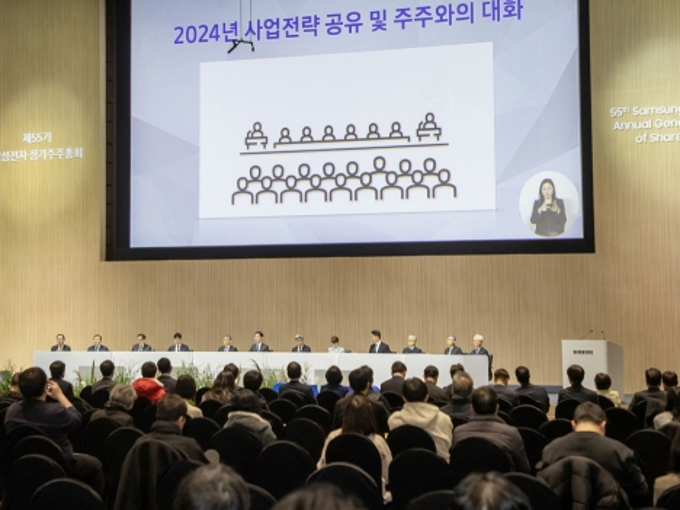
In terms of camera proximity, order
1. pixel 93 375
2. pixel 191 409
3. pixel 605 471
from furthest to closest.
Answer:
pixel 93 375
pixel 191 409
pixel 605 471

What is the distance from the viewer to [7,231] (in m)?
16.7

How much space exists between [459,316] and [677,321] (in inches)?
123

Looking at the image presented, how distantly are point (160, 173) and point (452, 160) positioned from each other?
16.3 feet

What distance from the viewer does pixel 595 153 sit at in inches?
554

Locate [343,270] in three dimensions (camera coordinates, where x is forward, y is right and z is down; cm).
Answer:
(1512, 6, 26)

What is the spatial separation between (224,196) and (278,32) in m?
2.85

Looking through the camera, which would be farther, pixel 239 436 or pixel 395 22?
pixel 395 22

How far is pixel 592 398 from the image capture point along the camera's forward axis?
7.62 metres

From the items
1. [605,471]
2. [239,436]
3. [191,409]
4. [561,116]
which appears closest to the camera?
[605,471]

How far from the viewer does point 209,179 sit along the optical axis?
1566cm

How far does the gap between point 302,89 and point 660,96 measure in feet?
17.9

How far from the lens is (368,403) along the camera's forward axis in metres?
4.94

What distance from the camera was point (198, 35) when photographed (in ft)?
51.8

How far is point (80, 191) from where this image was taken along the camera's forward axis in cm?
1634

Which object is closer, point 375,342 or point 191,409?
point 191,409

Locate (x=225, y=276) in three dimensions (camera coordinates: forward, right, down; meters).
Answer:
(15.61, -1.89, 0.36)

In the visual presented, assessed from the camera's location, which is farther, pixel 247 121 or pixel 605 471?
pixel 247 121

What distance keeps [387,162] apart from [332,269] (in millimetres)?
1931

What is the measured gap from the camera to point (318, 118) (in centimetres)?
1519

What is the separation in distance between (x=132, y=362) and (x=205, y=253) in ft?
9.17

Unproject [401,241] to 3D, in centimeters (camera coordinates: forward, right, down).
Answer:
(1483, 96, -21)

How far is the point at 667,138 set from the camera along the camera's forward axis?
13839mm
